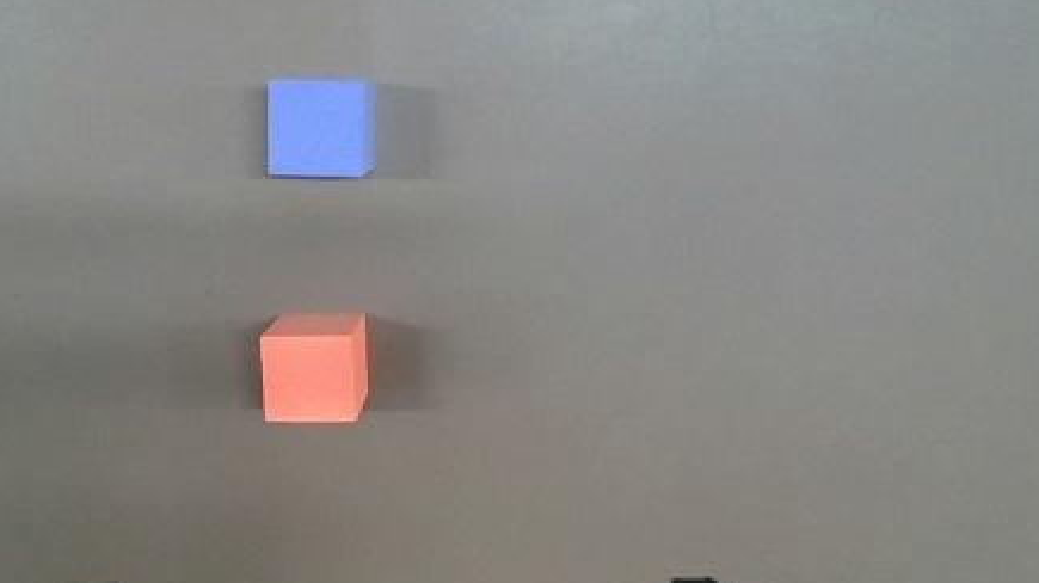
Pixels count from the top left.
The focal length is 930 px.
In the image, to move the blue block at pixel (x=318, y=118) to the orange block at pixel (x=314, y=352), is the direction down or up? Down
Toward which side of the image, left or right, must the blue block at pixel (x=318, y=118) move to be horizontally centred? Right
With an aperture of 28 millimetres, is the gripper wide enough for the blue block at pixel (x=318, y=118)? No
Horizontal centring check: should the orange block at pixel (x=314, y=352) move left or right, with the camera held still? Right
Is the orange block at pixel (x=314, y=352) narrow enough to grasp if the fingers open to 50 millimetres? No
